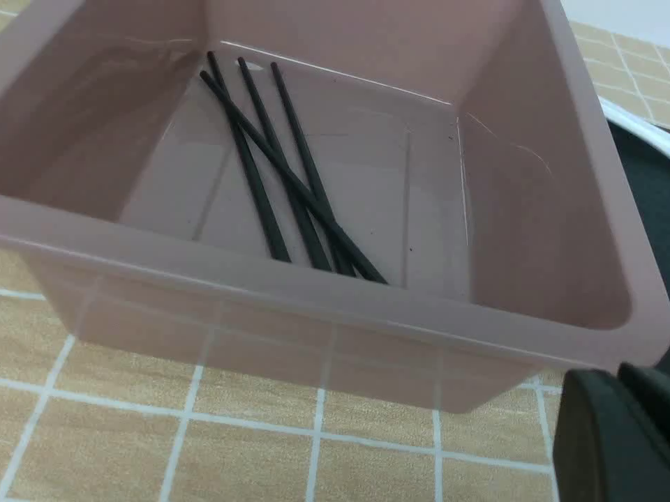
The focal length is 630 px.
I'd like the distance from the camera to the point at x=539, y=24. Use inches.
About 12.9 inches.
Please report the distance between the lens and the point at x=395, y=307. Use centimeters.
About 16.9 centimeters.
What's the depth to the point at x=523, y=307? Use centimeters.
About 25.6 centimeters.
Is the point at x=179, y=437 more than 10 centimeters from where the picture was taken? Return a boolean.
True
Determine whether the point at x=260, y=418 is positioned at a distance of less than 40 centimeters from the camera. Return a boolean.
True
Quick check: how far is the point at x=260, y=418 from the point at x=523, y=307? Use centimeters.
About 11.4 centimeters.
